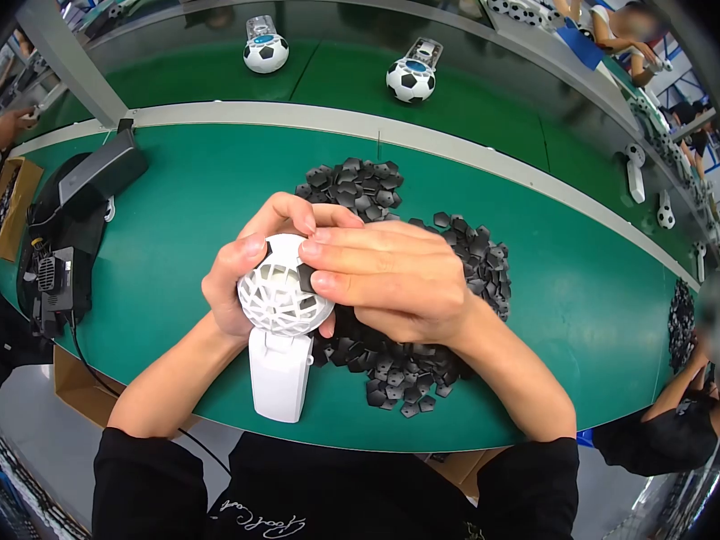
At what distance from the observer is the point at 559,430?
19.7cm

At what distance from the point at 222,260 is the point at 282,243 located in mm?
35

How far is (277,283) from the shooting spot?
141 millimetres

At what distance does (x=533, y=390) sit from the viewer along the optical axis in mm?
199

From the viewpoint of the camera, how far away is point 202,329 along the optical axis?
0.186 m

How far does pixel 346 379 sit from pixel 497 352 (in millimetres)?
146

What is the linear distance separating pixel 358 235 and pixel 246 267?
66mm

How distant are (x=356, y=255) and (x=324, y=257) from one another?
0.017 metres

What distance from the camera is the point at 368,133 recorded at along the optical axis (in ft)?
1.005

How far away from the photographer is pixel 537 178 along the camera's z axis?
336mm

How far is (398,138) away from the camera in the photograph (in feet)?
1.022

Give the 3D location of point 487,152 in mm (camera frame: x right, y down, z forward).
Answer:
(179, -165, 335)

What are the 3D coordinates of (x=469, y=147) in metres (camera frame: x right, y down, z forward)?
(0.149, -0.167, 0.330)

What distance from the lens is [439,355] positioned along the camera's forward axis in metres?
0.253

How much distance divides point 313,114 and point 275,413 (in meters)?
0.338

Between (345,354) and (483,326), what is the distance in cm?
13.0

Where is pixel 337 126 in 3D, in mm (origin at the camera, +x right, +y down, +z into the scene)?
(-26, -172, 300)

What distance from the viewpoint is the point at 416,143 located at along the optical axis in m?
0.314
